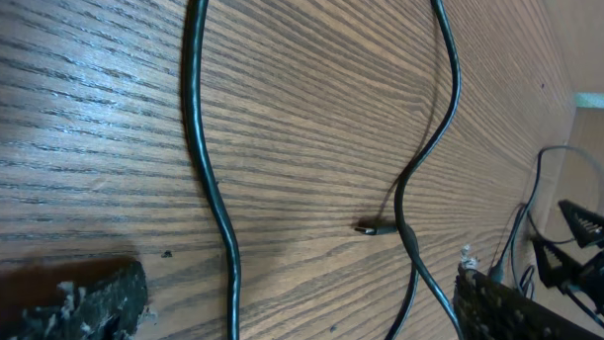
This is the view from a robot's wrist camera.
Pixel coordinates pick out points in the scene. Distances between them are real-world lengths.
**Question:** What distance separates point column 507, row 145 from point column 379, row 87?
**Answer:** Roughly 26 cm.

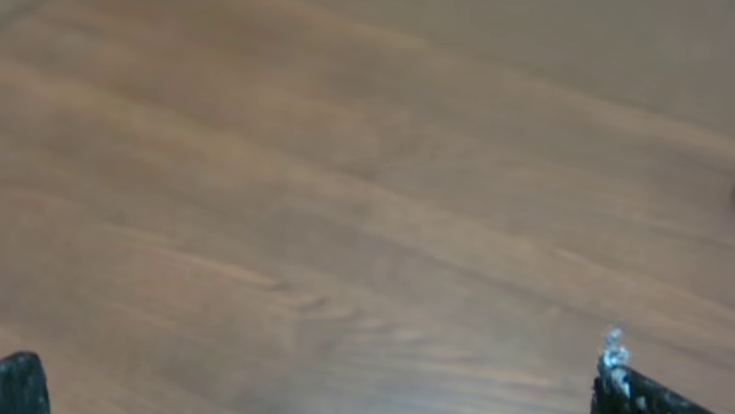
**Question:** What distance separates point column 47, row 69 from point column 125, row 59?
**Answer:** Roughly 9 cm.

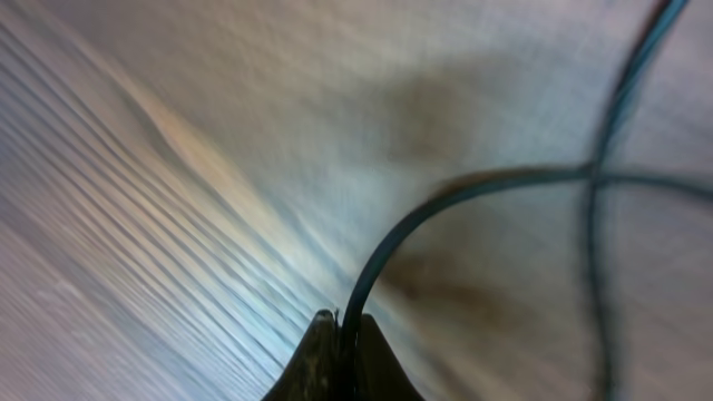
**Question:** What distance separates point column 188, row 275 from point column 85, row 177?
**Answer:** Roughly 5 cm.

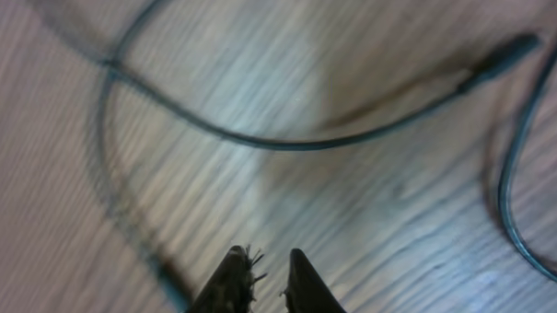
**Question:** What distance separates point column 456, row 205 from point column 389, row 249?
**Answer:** Roughly 4 cm.

